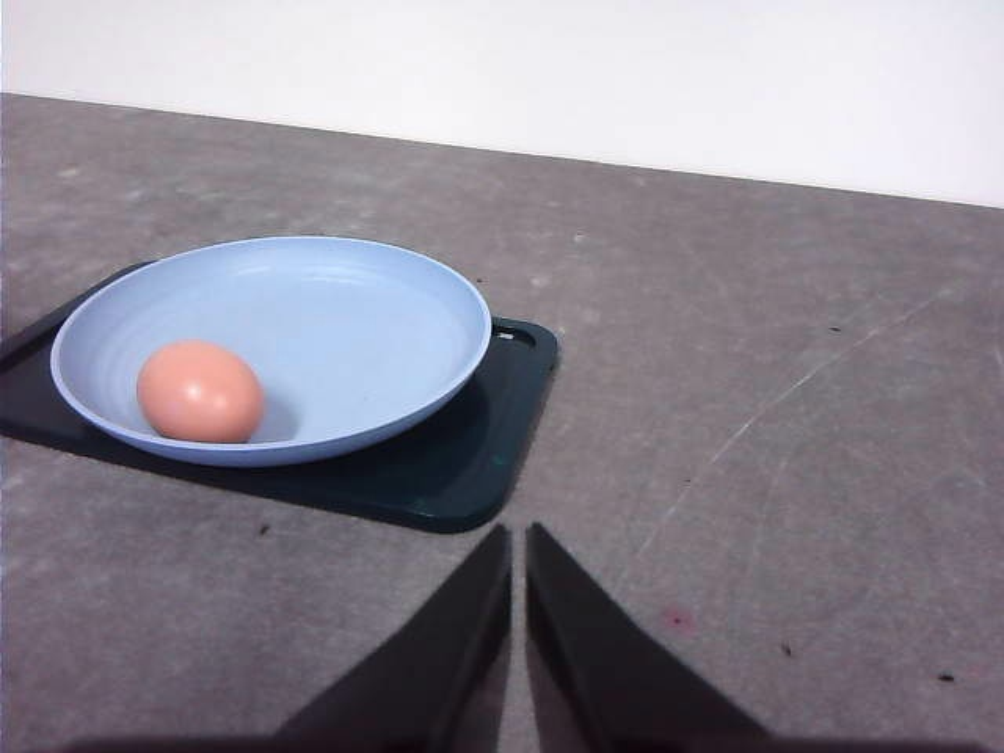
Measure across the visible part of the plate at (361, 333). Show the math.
Physical size ~ 19.0 cm
Opposite edges: (50, 370), (490, 333)
Size in pixels = sqrt((490 - 50)**2 + (370 - 333)**2) = 442 px
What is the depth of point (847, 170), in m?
0.664
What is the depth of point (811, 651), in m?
0.245
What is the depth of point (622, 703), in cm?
7.1
